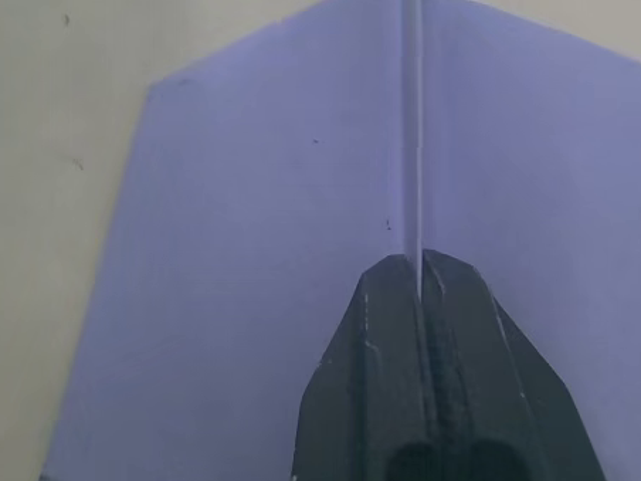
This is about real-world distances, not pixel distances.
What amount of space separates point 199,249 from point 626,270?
0.279ft

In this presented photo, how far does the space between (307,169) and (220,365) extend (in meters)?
0.044

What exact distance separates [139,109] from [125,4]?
37mm

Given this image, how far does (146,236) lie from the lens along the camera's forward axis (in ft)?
0.384

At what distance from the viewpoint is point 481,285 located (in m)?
0.078

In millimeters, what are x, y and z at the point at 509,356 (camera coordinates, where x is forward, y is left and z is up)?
(66, -23, -14)

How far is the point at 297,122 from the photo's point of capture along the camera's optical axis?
126mm

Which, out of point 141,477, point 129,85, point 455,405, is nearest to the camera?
point 455,405

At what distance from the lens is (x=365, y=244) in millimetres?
108

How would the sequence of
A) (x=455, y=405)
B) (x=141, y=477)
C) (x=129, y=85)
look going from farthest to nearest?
(x=129, y=85) → (x=141, y=477) → (x=455, y=405)

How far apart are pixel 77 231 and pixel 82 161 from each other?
0.018m

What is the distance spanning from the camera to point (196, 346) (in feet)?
0.339

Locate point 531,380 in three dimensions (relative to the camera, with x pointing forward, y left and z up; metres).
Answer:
(0.065, -0.025, -0.017)

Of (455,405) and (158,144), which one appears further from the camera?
(158,144)

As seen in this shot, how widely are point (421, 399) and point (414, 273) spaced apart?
24mm

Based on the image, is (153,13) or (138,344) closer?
(138,344)

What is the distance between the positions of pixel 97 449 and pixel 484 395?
6.7cm

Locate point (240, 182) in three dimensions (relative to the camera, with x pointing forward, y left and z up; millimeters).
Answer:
(120, 17, 12)

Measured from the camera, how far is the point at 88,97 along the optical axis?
13.3cm

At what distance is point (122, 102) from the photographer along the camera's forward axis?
0.133 meters

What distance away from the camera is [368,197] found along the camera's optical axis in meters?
0.113

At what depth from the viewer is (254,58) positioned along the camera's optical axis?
0.458 ft

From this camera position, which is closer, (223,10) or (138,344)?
(138,344)
